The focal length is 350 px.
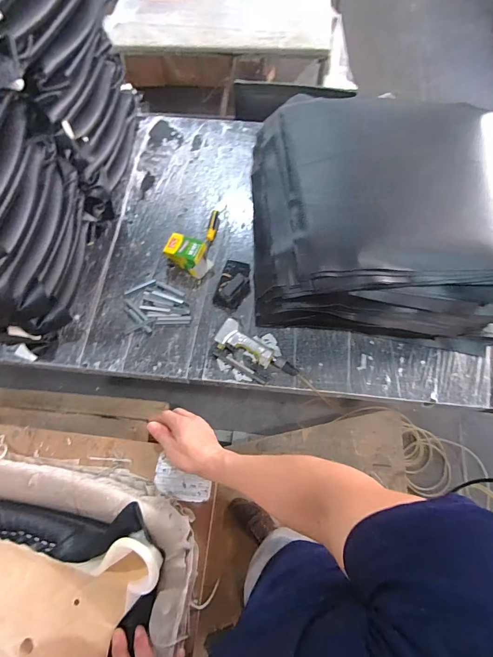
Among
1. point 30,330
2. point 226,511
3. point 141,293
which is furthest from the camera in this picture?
point 226,511

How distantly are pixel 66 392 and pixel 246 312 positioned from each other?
115.1 centimetres

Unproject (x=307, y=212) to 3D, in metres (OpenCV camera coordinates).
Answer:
(0.146, -0.278, 0.831)

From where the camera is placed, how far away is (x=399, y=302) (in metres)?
0.831

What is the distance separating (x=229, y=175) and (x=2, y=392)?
151.9 cm

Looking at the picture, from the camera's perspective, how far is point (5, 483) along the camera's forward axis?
54.8 centimetres

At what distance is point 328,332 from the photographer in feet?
3.384

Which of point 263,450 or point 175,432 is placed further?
point 263,450

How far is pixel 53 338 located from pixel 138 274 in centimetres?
31.7

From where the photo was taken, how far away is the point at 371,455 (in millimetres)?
1392

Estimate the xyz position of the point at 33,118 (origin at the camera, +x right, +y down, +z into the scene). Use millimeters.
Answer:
(-505, -499, 826)

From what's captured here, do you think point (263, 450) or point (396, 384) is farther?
point (263, 450)

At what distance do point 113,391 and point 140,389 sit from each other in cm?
14.5

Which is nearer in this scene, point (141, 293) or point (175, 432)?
point (175, 432)

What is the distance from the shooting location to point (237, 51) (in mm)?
1807

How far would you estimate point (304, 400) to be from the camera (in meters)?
1.586

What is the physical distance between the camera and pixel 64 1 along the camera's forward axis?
0.845 m

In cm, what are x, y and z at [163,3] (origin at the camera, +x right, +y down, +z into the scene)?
(-47.8, -187.8, 200.6)

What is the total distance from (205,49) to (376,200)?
1638 mm

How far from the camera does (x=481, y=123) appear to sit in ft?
3.099

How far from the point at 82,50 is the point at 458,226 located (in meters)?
1.102

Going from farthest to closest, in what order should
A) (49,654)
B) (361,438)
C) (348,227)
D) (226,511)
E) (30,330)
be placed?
(361,438), (226,511), (30,330), (348,227), (49,654)

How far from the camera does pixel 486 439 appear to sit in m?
1.595
